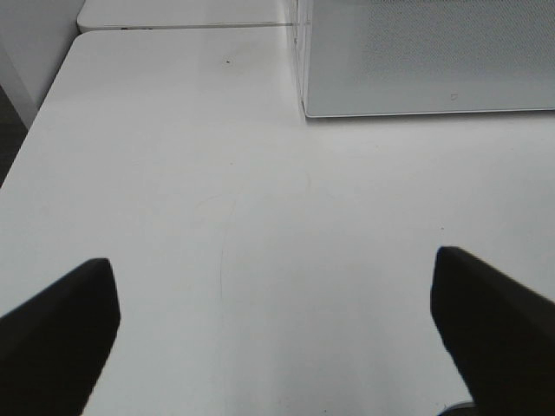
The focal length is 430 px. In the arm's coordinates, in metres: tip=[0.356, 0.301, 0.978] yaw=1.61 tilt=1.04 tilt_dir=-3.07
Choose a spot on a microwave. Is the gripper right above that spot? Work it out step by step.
Microwave: at (434, 61)
Where the gripper would land: below the image
Offset right in the image ≈ 0.169 m
Offset up in the image ≈ 0.360 m
Image right, in the arm's axes = (cos(yaw), sin(yaw)) = (cos(1.61), sin(1.61)) = (-0.039, 0.999)
Image up, in the arm's axes = (-sin(yaw), cos(yaw)) = (-0.999, -0.039)
Move = offset right · image right + offset up · image up = 0.169 · (-0.039, 0.999) + 0.360 · (-0.999, -0.039) = (-0.366, 0.155) m
New position = tip + move = (0.356, 0.301) + (-0.366, 0.155) = (-0.010, 0.456) m
Length of the move = √((-0.366)² + 0.155²) = 0.397 m
Lined up (within 0.02 m)? 0.397 ≥ 0.02, so no
